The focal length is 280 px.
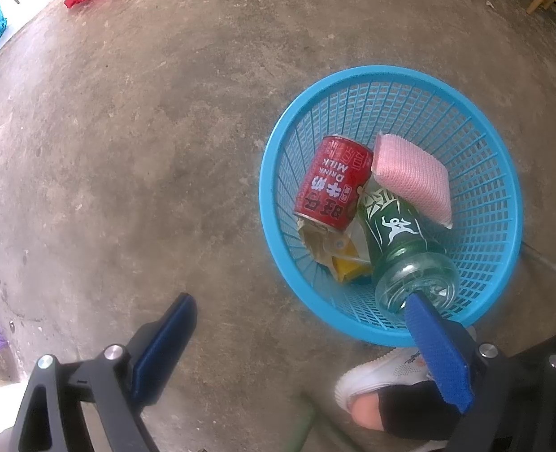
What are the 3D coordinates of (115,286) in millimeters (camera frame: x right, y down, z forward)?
(-289, 106, 420)

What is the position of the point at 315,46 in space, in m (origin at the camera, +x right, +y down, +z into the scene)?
(0.069, -0.359, 0.466)

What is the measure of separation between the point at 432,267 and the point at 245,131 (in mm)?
371

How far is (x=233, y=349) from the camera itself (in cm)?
39.6

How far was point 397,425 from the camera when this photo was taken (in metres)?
0.252

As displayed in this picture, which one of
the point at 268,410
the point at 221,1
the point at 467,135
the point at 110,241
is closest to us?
the point at 467,135

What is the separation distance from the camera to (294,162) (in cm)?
26.6

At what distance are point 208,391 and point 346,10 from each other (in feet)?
2.698

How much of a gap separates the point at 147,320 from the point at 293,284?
33.5 centimetres

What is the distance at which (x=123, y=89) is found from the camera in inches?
18.79

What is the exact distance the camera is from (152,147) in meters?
0.452

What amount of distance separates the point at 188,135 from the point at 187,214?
0.142 metres

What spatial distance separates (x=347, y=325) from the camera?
7.46 inches

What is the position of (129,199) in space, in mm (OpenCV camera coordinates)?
(-266, -45, 440)

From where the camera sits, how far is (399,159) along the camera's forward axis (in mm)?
243

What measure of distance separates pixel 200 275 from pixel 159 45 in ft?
1.679

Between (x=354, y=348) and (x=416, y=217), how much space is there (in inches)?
9.85

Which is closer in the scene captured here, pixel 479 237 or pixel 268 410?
pixel 479 237

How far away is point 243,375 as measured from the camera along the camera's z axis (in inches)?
15.32

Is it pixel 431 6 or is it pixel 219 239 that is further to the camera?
pixel 431 6

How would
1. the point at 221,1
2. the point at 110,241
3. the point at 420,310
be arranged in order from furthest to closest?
the point at 221,1 → the point at 110,241 → the point at 420,310

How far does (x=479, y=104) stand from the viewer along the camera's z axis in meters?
0.434

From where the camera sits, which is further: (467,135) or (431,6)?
(431,6)
